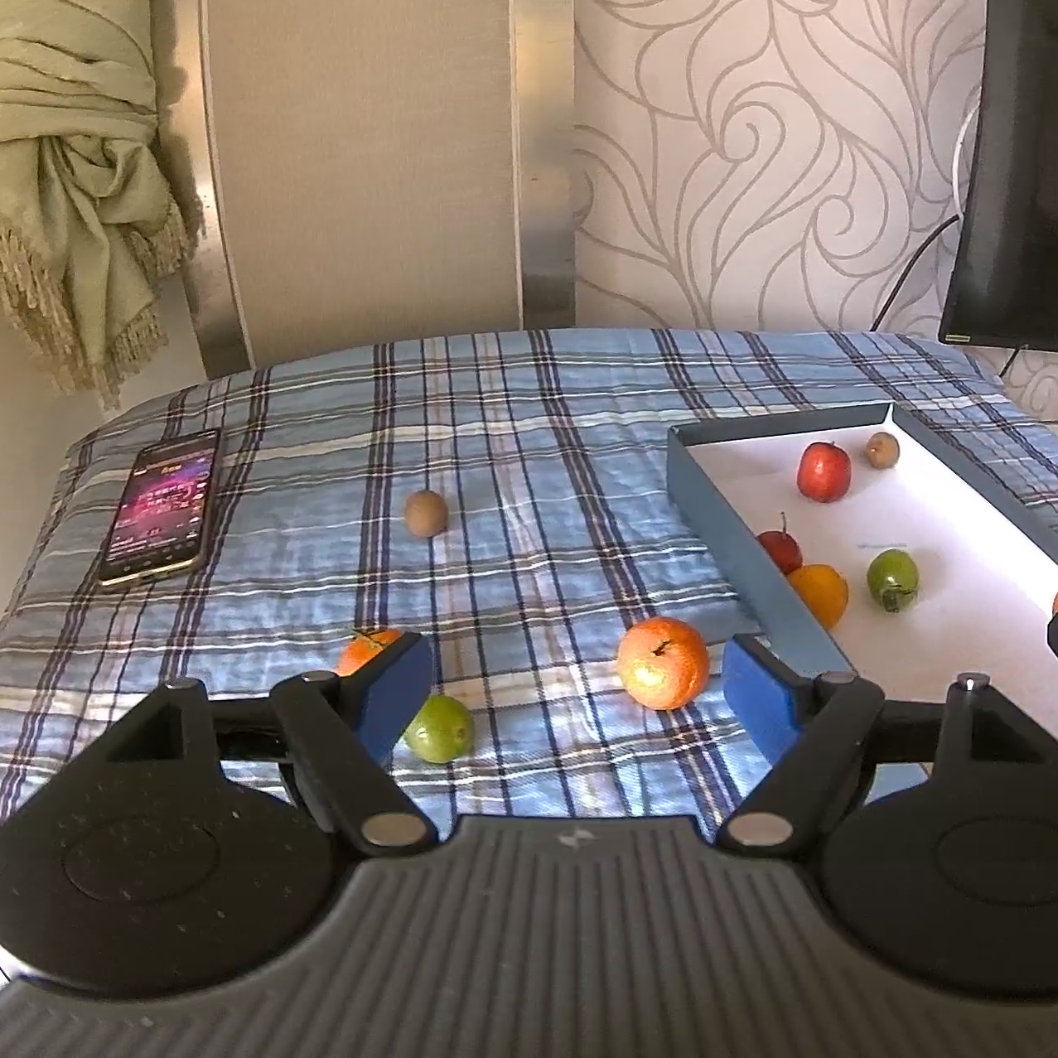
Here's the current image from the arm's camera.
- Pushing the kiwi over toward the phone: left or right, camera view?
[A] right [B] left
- B
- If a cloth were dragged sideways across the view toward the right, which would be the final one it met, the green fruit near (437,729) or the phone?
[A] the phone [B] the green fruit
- B
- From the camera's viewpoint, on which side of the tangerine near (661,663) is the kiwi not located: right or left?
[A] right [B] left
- A
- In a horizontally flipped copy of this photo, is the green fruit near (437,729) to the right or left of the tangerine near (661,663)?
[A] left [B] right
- B
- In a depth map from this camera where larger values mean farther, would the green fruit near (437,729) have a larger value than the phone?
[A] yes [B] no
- B
